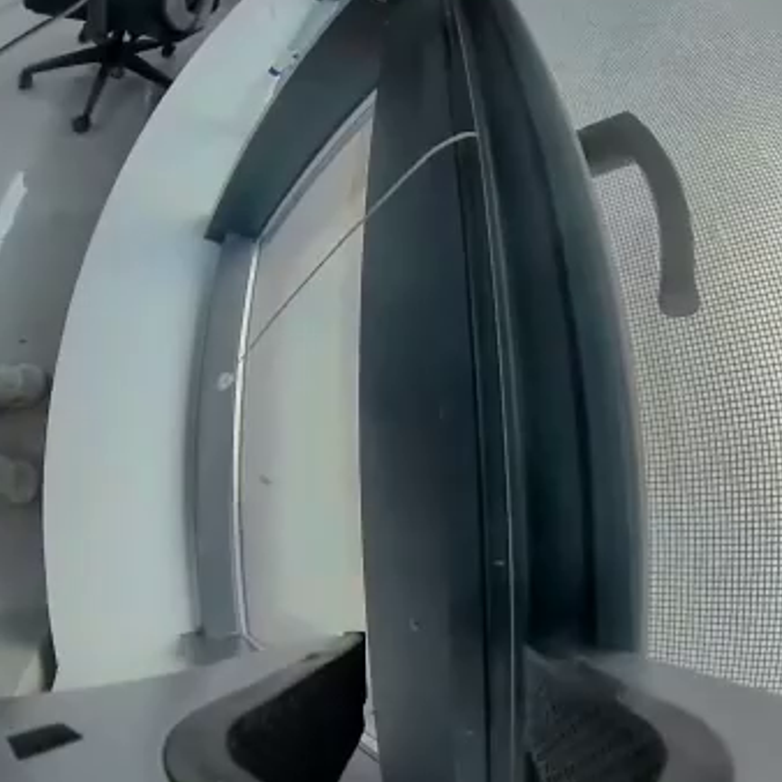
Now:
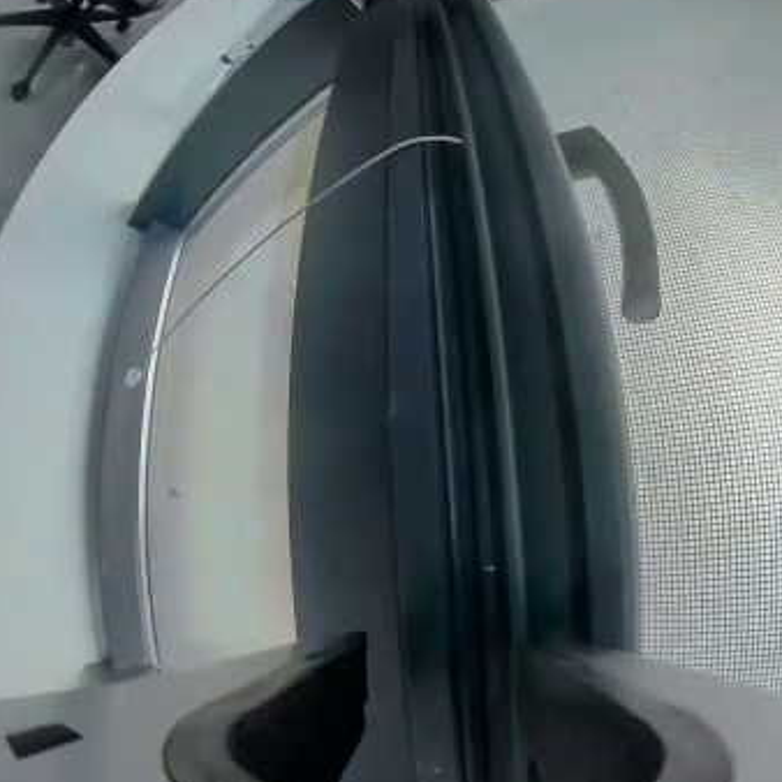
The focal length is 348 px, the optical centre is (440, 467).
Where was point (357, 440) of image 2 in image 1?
[413, 439]
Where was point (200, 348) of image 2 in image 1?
[282, 350]
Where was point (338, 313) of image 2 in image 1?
[394, 325]
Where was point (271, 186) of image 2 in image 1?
[335, 192]
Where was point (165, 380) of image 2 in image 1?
[252, 380]
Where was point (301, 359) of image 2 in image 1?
[365, 367]
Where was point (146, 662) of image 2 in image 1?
[236, 633]
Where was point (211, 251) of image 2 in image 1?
[285, 258]
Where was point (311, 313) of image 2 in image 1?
[371, 325]
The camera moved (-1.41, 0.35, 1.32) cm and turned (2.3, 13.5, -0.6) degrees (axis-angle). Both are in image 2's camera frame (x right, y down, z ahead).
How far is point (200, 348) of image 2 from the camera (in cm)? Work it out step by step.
In image 1: (282, 350)
Lens distortion: too large to triangulate
Depth ≈ 46.2 cm
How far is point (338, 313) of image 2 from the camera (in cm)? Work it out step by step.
In image 1: (394, 325)
Lens distortion: too large to triangulate
Depth ≈ 13.8 cm
